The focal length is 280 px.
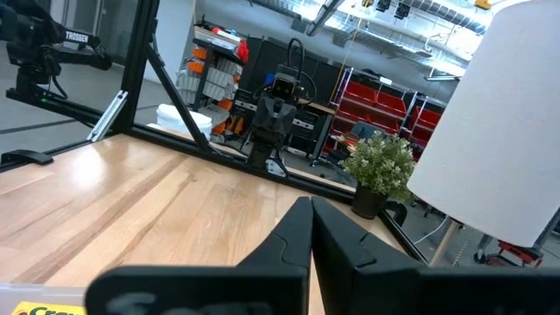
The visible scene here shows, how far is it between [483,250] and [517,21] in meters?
3.625

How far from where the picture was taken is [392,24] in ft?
14.721

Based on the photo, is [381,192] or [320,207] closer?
[320,207]

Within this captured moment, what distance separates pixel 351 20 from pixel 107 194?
5022mm

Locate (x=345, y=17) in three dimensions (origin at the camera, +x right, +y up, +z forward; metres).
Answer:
(1.052, 2.316, 4.648)

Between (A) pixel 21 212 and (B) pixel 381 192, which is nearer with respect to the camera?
(A) pixel 21 212

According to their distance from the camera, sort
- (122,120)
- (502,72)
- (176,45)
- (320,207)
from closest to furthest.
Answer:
(320,207)
(502,72)
(122,120)
(176,45)

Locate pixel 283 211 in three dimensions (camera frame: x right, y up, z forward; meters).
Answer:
(0.006, -0.113, 0.611)

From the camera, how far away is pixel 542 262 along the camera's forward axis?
9.621 feet

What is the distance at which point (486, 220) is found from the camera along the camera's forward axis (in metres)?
0.307

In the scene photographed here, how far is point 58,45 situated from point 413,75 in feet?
16.496

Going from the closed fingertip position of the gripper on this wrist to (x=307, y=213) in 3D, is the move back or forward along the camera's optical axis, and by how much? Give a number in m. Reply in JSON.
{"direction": "back", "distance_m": 0.020}

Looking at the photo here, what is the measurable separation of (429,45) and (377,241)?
5.364m

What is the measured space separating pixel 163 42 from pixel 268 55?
1.644 meters

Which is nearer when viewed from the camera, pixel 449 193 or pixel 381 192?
pixel 449 193

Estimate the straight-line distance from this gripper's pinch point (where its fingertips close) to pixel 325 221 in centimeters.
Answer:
2.7

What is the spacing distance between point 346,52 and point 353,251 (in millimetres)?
5118

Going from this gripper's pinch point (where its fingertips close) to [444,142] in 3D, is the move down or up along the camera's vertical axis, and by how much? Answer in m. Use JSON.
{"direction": "up", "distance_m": 0.039}

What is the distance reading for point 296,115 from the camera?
59.0 centimetres

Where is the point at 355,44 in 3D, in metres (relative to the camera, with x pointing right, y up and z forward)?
(1.236, 1.902, 4.698)

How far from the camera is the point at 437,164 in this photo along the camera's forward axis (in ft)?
1.159

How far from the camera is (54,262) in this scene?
29.3 centimetres

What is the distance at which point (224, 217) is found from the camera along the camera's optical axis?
49.9cm

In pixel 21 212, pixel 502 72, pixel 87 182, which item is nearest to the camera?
pixel 502 72

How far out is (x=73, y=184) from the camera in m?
0.440

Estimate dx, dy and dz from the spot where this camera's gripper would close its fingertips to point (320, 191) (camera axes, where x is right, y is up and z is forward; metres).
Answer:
(0.098, -0.070, 0.671)

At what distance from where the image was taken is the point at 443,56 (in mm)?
4623
